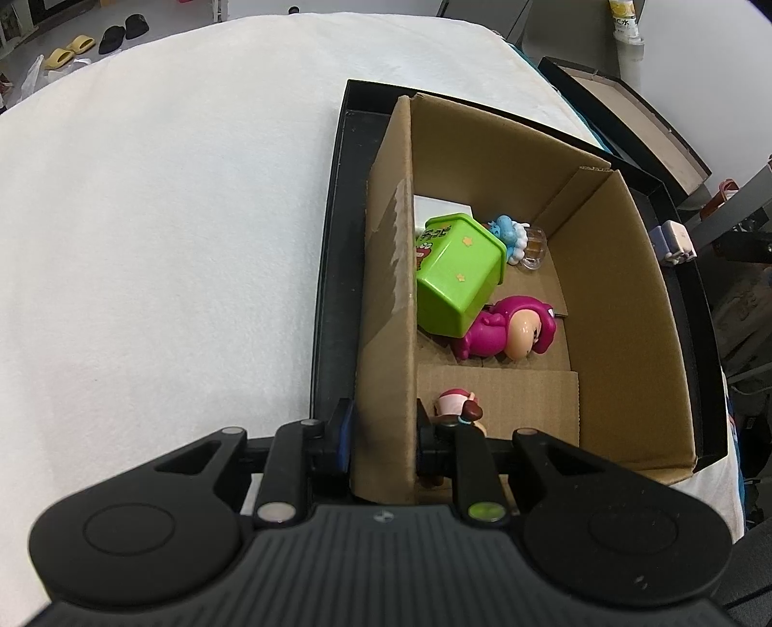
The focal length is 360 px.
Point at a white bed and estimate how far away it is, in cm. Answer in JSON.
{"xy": [169, 217], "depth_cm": 22.1}
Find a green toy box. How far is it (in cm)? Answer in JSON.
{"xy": [456, 273], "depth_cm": 17.8}
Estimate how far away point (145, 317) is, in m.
0.192
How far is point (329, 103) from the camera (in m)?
0.297
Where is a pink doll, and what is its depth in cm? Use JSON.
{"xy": [512, 331], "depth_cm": 19.9}
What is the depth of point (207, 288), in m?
0.209
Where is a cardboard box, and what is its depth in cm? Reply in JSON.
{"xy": [623, 309], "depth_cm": 19.2}
